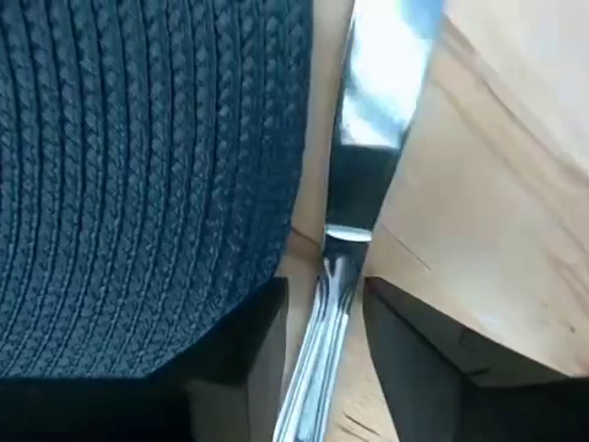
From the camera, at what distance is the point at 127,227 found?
95mm

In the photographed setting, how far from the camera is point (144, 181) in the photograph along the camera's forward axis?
0.296ft

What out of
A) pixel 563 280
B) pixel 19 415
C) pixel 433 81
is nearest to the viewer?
pixel 19 415

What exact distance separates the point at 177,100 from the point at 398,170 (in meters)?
0.052

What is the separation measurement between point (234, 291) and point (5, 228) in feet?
0.191

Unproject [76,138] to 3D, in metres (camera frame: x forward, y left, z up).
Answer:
(0.088, 0.049, 0.019)

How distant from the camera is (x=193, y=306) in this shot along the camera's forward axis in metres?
0.102

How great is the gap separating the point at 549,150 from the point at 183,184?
8.7 centimetres

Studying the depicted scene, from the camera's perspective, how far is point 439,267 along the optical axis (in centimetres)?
10.4

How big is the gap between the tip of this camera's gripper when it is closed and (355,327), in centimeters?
1.3

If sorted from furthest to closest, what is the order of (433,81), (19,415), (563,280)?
(563,280) → (433,81) → (19,415)

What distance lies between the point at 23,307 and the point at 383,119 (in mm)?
102

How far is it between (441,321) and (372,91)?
50mm

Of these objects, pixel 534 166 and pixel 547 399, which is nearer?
pixel 547 399

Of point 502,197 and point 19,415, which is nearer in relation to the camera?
point 19,415

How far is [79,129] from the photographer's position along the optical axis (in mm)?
87

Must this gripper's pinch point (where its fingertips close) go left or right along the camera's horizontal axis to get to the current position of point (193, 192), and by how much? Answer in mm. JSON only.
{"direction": "left", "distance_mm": 32}

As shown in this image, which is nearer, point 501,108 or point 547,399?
point 547,399

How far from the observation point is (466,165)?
0.095 m

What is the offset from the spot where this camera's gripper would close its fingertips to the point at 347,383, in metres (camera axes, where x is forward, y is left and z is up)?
(0.006, -0.007, -0.028)

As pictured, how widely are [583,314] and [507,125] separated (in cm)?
6.0

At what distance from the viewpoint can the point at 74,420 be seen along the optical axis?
34 millimetres

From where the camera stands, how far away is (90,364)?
107mm

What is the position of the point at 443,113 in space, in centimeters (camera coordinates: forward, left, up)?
(9.0, -3.4, 2.4)

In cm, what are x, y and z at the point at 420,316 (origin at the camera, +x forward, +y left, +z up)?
(7.9, -2.5, -1.9)

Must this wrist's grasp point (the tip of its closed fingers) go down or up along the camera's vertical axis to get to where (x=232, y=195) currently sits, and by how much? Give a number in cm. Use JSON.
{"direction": "up", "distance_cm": 2.5}

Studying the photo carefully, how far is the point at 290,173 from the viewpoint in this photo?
93 mm
